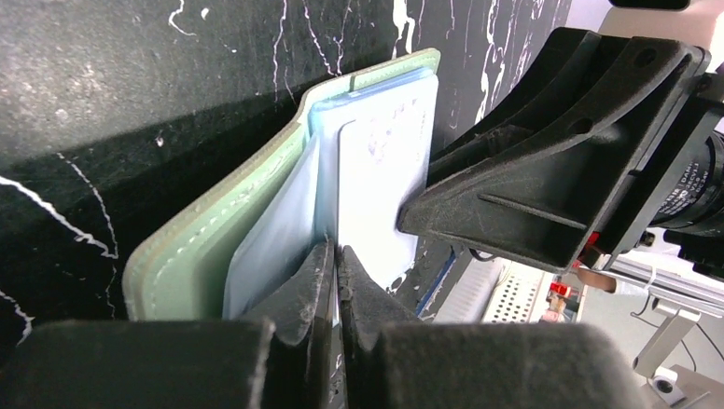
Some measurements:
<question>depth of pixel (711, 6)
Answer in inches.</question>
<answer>6.9 inches</answer>
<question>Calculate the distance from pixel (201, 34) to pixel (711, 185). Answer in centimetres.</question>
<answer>23.1 centimetres</answer>
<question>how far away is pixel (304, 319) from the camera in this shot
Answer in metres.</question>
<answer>0.080 metres</answer>
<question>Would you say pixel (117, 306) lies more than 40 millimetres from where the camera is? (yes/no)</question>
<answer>yes</answer>
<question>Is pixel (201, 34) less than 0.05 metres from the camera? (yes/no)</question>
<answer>no</answer>
